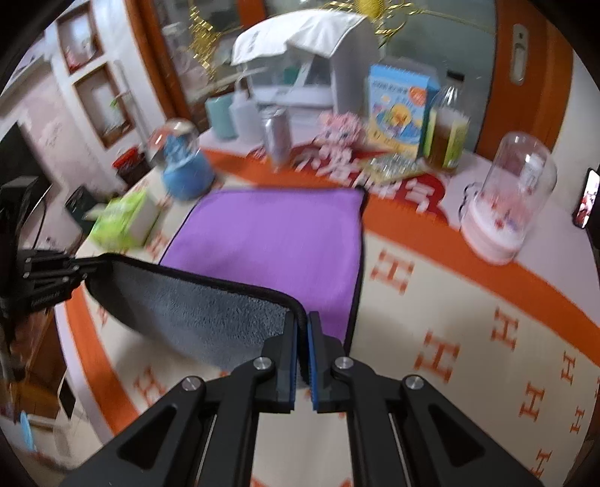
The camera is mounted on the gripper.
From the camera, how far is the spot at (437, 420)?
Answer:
5.0 cm
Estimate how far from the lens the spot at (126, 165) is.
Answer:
103.3 cm
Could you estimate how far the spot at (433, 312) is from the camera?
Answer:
22.2 cm
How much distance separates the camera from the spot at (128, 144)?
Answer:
114.2 cm
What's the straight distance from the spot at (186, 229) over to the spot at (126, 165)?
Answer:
125.3 cm
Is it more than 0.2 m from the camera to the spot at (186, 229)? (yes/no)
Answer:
yes
